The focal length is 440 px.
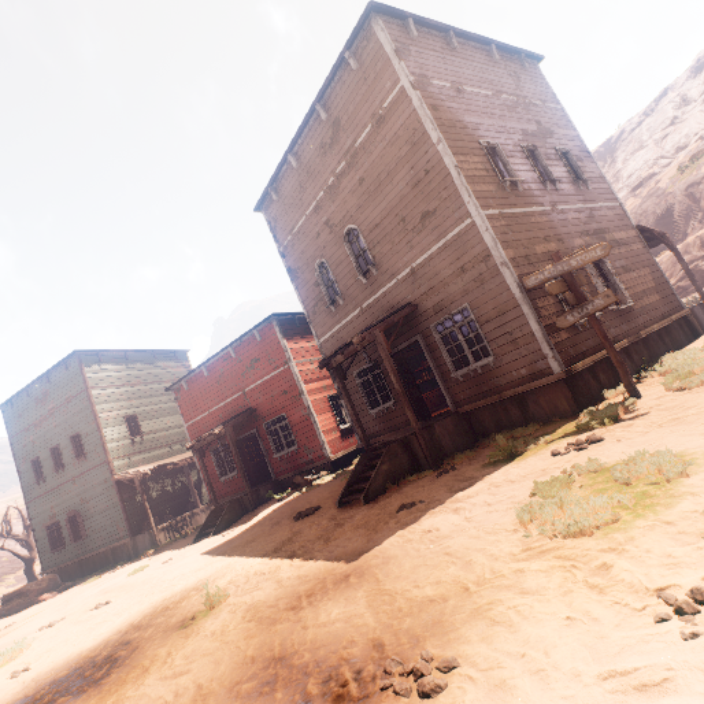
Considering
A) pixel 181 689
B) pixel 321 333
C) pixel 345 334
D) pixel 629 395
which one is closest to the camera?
pixel 181 689

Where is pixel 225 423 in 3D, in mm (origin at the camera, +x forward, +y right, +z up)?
(17498, -5168, -2895)

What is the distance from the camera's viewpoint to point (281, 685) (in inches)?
144

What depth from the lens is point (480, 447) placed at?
10996 mm

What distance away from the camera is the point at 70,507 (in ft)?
76.1

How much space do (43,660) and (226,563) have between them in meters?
3.50

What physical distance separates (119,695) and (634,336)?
42.1ft

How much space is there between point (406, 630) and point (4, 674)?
849 centimetres

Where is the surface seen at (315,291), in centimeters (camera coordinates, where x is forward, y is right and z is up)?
(1584, -136, 223)

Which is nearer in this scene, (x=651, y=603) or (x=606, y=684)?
(x=606, y=684)

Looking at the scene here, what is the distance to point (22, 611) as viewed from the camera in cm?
1834

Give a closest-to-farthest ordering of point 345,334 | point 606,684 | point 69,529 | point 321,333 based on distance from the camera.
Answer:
point 606,684, point 345,334, point 321,333, point 69,529

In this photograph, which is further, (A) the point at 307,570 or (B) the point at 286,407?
(B) the point at 286,407

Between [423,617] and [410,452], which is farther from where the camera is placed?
[410,452]

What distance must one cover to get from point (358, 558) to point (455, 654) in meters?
3.09

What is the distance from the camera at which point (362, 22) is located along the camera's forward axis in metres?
11.3

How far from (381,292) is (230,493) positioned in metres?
12.7

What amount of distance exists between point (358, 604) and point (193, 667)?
190cm

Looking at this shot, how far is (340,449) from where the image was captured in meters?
17.6

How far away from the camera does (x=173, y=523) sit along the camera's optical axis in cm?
2180

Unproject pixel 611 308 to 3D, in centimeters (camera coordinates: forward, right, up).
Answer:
(1193, 677, 115)

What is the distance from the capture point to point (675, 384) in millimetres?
8638

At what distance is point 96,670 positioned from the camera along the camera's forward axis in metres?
5.85
